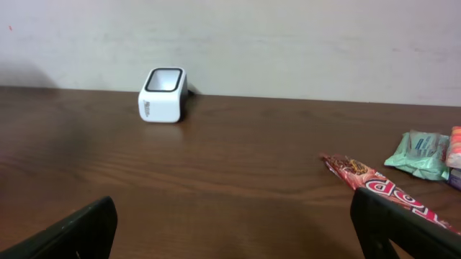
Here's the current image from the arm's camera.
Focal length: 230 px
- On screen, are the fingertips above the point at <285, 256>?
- Yes
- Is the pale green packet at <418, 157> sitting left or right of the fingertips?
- Right
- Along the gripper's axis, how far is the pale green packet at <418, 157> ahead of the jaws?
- Approx. 8.9 inches
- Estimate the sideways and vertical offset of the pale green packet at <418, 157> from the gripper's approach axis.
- 11.1 inches right, 4.3 inches down
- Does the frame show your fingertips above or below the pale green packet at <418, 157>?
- Below
